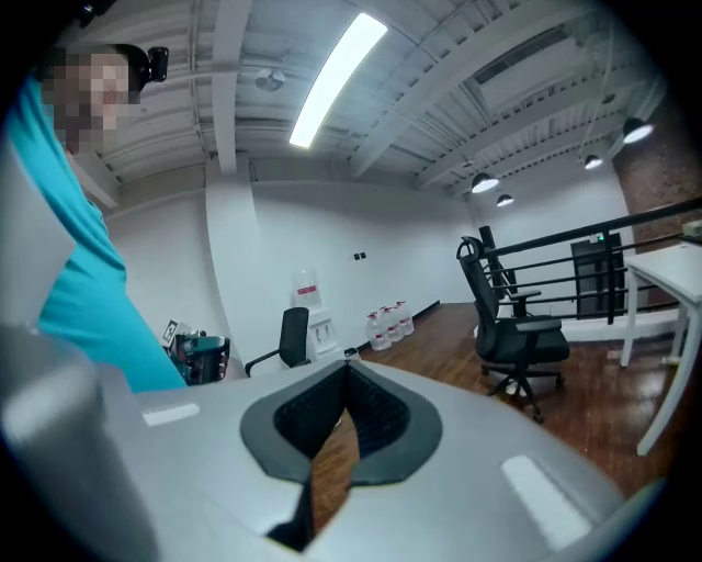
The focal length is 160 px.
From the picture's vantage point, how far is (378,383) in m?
0.08

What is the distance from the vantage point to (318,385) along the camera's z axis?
7.7cm

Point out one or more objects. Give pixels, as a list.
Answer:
- office chair [516, 330]

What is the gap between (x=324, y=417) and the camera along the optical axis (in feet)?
0.26

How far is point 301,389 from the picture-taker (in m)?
0.07

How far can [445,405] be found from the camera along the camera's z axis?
0.05 metres
